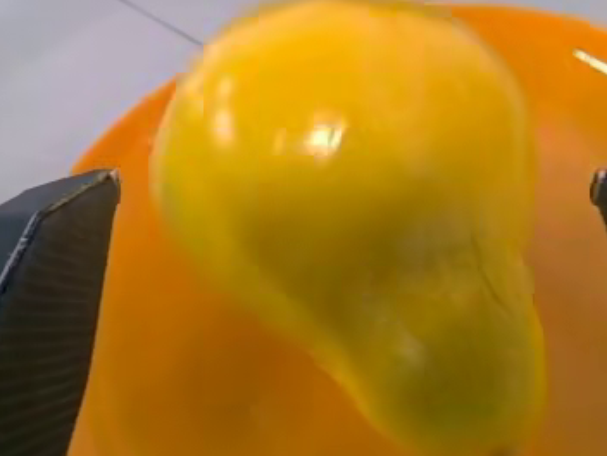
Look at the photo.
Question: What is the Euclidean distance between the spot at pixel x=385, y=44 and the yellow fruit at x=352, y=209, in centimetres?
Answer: Looks like 3.2 centimetres.

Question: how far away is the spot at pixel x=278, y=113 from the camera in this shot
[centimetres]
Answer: I'd estimate 11.3 centimetres.

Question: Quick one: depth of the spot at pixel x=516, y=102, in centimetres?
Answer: Estimated at 12.5 centimetres.

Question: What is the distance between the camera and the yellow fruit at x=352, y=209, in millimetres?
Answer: Roughly 107 millimetres from the viewpoint.

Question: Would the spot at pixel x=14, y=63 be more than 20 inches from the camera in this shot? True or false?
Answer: False

